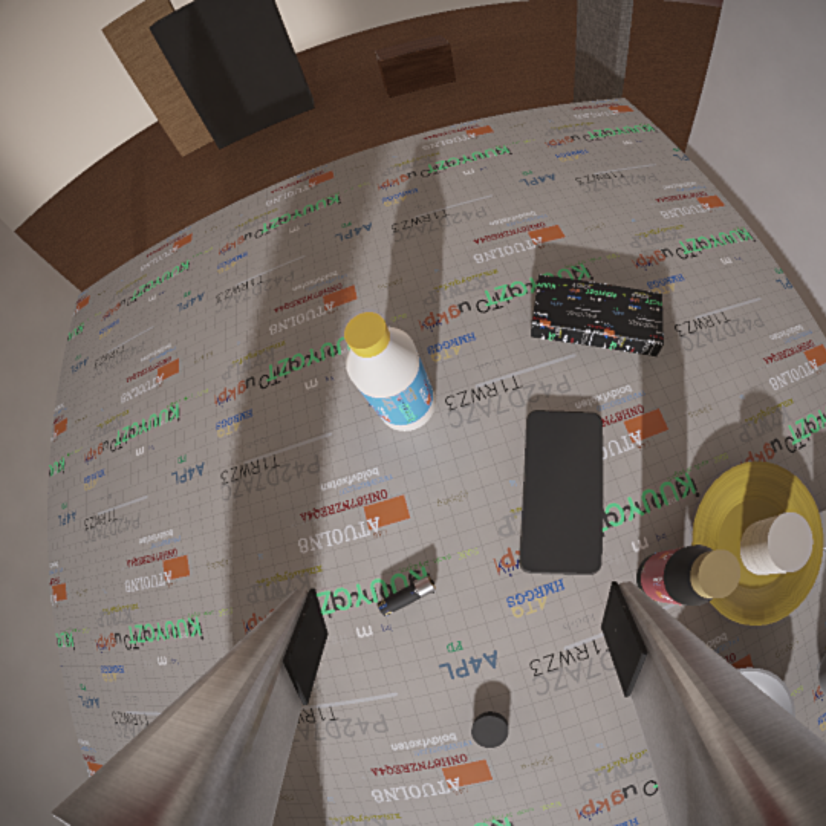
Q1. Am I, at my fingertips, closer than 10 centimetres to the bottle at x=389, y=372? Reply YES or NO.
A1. NO

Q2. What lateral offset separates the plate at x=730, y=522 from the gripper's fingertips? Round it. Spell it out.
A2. right by twenty-four centimetres

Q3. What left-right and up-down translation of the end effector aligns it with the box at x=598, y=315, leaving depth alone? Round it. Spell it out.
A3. right by thirteen centimetres / up by three centimetres

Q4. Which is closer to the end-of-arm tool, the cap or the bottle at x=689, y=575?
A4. the bottle

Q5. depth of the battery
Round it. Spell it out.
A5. thirty-three centimetres

